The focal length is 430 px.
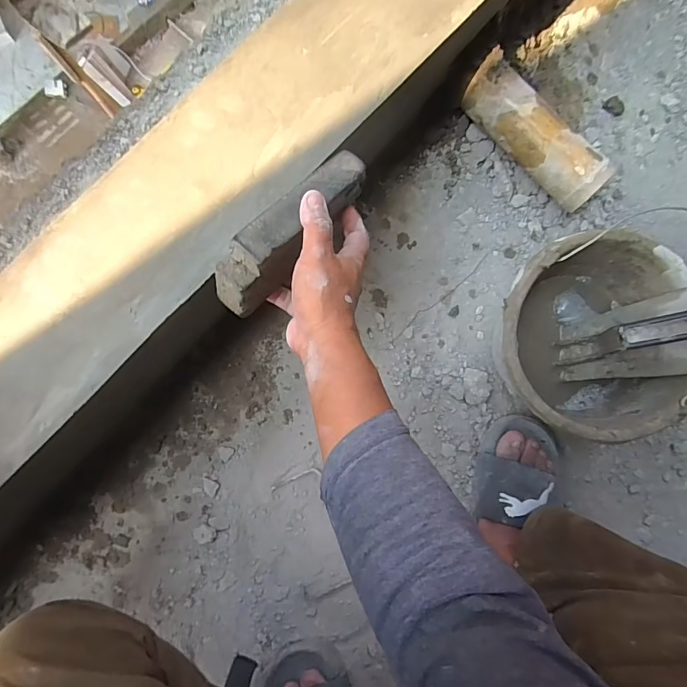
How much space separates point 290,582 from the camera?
0.596 meters

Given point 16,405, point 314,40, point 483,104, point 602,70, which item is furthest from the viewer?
point 602,70

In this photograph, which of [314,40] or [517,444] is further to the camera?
[517,444]

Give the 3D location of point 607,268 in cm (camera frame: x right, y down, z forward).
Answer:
(33.8, -9.6, 55.0)

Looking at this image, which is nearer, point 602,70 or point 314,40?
point 314,40

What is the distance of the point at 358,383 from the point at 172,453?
363mm

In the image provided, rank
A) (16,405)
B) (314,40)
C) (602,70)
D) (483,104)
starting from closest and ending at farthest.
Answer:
(16,405) < (314,40) < (483,104) < (602,70)

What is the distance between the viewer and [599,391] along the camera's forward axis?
574 mm

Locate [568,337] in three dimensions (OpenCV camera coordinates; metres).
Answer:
(0.295, -0.008, 0.564)

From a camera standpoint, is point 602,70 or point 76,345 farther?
point 602,70

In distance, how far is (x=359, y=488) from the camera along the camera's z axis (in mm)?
312

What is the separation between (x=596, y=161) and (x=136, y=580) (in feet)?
2.620

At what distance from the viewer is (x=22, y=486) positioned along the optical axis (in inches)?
20.56

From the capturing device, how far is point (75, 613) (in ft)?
1.275

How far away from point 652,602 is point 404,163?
54.4cm

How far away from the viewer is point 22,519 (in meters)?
0.527

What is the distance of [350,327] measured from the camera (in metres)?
0.338

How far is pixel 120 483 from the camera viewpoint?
0.566 m

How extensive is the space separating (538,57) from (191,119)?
1.771 feet

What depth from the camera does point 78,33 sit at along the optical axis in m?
0.519

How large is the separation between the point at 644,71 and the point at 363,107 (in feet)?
1.879

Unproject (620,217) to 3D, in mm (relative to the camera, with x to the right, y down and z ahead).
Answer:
(424, -193, 659)
